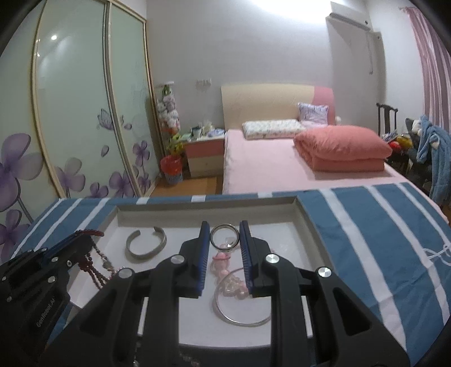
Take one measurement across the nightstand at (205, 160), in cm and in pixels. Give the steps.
True size ≈ 45.9 cm
Endpoints: (203, 137), (208, 176)
Size in pixels = sqrt((208 - 203)^2 + (176 - 137)^2) = 39 px
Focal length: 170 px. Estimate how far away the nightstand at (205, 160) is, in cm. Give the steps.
Distance from the camera = focal length * true size / size in pixels = 170 * 45.9 / 39 = 200.1 cm
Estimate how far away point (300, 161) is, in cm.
116.0
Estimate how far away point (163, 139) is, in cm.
207.2
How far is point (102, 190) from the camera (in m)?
1.099
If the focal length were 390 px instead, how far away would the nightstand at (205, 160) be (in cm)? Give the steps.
Distance from the camera = focal length * true size / size in pixels = 390 * 45.9 / 39 = 459.0 cm
